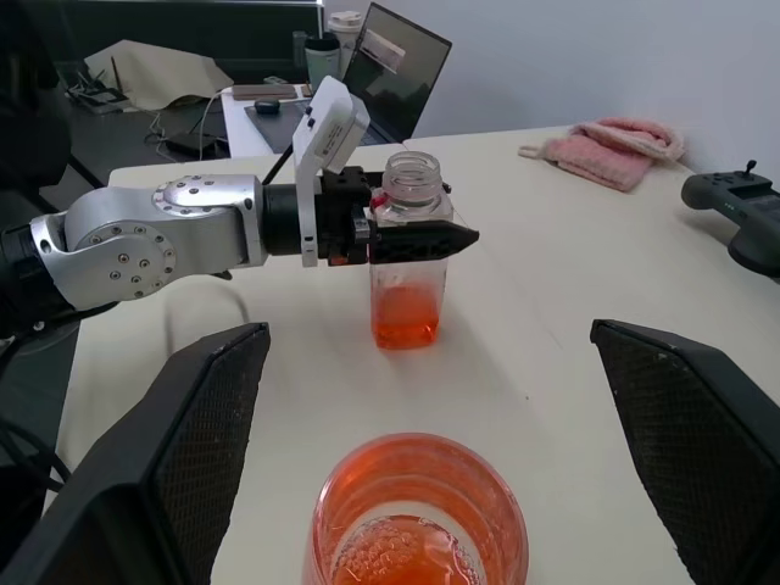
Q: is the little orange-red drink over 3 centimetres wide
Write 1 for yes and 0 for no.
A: 1
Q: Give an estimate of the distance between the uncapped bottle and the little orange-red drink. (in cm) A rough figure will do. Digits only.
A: 5
